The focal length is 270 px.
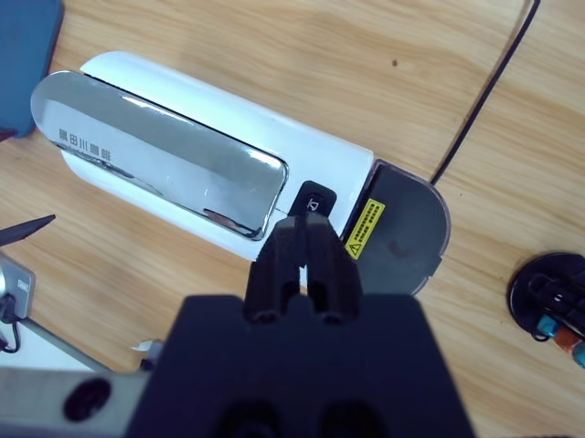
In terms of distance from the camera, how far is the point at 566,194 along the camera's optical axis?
0.314 metres

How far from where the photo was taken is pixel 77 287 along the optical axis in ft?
1.519

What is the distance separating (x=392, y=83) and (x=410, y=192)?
213 mm

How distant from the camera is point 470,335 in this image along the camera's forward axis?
1.181 feet

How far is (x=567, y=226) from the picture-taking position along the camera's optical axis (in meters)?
0.319

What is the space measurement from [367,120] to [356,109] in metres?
0.020

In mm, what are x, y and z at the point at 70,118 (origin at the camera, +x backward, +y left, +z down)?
(-162, 139, -69)

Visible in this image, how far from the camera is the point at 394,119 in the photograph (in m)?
0.335

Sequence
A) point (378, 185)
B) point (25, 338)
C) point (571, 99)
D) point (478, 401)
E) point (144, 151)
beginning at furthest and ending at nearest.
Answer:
point (25, 338)
point (478, 401)
point (571, 99)
point (378, 185)
point (144, 151)

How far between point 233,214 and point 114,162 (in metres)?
0.082

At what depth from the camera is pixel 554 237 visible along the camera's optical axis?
1.063 ft

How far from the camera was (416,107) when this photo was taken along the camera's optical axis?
32.9 cm

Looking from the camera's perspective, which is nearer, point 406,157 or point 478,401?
point 406,157

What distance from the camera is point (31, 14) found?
397mm

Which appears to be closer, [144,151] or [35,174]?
[144,151]

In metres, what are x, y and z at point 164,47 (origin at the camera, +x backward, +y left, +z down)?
(-0.371, 0.188, -0.255)

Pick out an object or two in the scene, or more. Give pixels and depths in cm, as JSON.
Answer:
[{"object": "small black button", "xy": [313, 200], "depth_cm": 14.5}, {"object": "long mirrored chrome lid", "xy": [160, 155], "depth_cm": 15.9}]

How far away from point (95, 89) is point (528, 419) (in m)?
0.598
